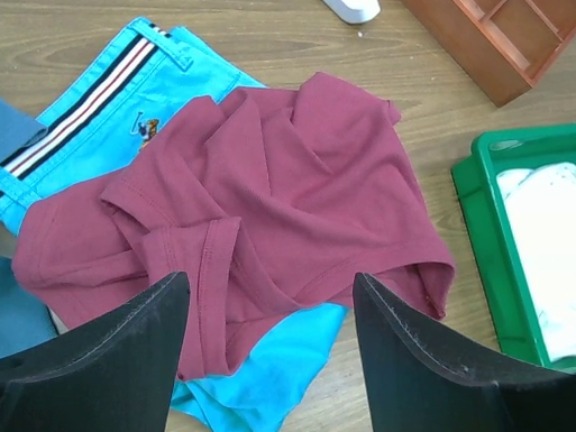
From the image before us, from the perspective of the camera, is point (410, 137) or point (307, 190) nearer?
point (307, 190)

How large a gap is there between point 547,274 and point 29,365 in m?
0.501

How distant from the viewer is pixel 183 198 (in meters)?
0.307

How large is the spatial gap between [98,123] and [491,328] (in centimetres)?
41.2

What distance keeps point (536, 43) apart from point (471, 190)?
232mm

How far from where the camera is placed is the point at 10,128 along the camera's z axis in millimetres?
303

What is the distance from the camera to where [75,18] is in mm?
387

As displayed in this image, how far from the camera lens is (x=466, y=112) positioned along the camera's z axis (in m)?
0.501

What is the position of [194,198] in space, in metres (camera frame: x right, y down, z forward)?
(-0.065, -0.012, 0.309)

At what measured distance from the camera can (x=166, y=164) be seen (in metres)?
0.305

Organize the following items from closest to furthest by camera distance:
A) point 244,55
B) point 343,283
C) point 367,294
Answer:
point 367,294
point 343,283
point 244,55

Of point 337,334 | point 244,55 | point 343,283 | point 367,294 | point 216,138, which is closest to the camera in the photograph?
point 367,294

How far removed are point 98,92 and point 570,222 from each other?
49.5 centimetres

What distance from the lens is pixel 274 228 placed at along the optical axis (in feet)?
1.091

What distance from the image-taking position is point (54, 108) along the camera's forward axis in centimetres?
33.1

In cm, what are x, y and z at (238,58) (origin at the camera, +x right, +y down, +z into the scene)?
(-4.8, -15.1, 42.7)

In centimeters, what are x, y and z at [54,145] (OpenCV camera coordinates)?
(-17.0, -5.1, 31.9)

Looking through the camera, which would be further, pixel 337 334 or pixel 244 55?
pixel 244 55

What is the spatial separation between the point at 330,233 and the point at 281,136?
0.289ft

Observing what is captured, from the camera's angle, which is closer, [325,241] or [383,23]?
[325,241]

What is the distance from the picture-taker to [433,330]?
3.64 inches

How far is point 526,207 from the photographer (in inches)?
18.66

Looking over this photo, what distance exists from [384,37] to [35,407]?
19.90 inches
